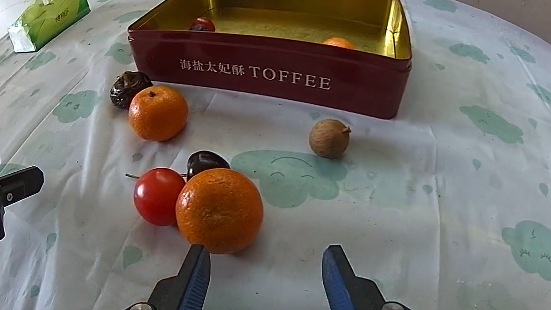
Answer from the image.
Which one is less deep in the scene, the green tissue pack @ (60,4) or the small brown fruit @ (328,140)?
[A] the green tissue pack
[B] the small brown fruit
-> [B]
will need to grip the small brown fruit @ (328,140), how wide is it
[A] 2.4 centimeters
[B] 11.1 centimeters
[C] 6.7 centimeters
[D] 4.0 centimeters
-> [A]
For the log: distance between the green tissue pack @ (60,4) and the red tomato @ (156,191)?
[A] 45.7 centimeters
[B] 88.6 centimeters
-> [A]
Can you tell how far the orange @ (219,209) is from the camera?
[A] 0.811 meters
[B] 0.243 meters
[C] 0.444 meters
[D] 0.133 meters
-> [D]
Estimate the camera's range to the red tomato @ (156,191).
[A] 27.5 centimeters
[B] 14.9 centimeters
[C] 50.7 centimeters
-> [B]
